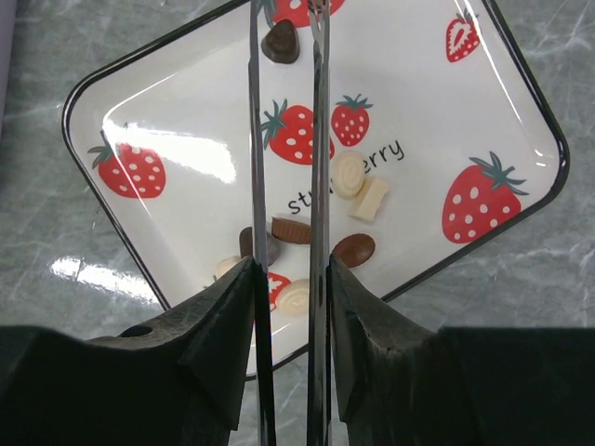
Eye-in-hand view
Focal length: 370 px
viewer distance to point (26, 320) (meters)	0.287
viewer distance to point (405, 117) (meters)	0.309
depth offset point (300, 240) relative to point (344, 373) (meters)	0.195
